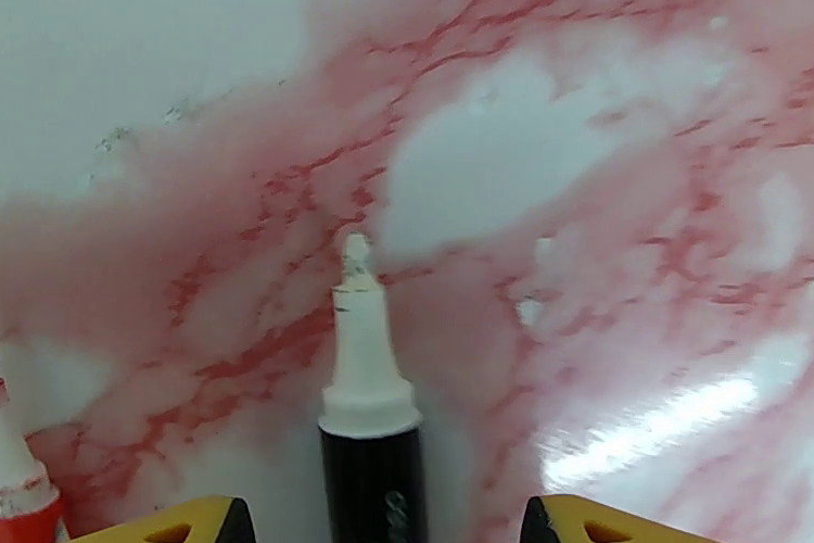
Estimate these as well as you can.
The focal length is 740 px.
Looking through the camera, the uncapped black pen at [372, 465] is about 0.10 metres away.
